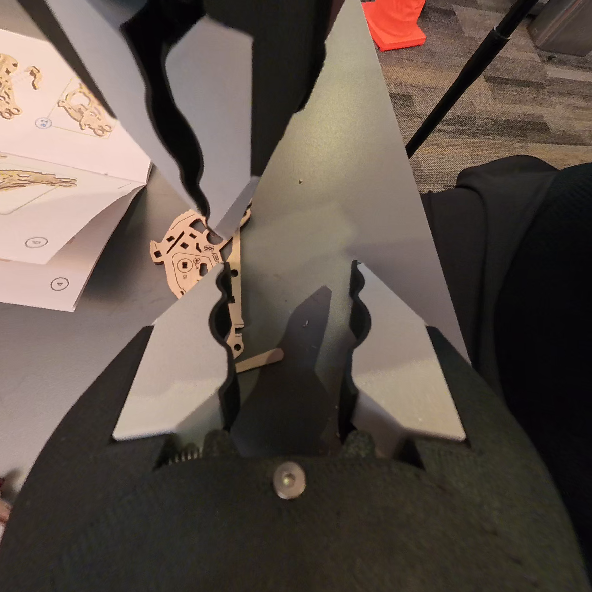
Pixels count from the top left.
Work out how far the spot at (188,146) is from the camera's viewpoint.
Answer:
roughly 11.0 cm
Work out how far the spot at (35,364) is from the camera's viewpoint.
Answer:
roughly 12.4 cm
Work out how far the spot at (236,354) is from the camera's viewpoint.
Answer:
roughly 14.3 cm
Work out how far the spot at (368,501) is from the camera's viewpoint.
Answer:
roughly 4.7 cm
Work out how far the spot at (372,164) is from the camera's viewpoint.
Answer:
roughly 20.1 cm
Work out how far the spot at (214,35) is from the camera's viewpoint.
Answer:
roughly 6.3 cm
